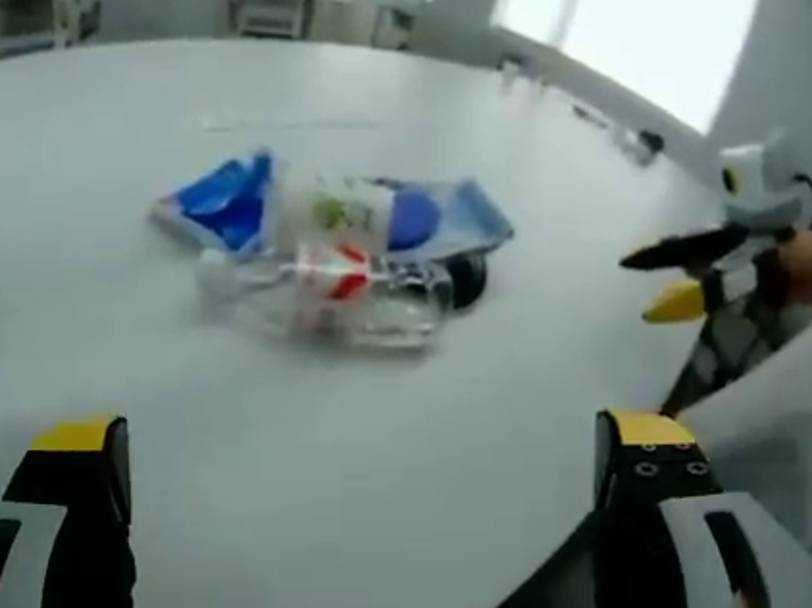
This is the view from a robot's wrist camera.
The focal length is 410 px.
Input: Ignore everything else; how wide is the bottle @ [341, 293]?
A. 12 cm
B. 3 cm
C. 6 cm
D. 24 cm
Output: C
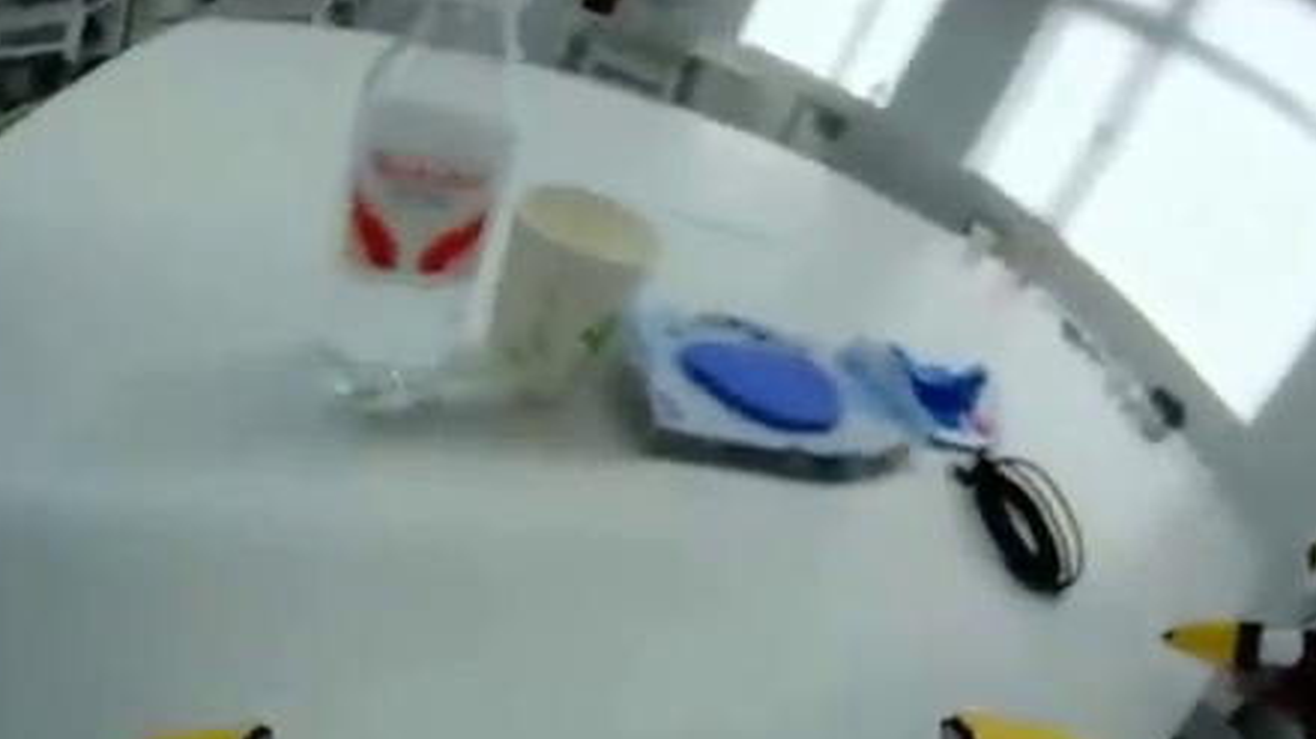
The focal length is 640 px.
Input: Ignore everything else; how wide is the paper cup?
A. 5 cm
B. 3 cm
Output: A
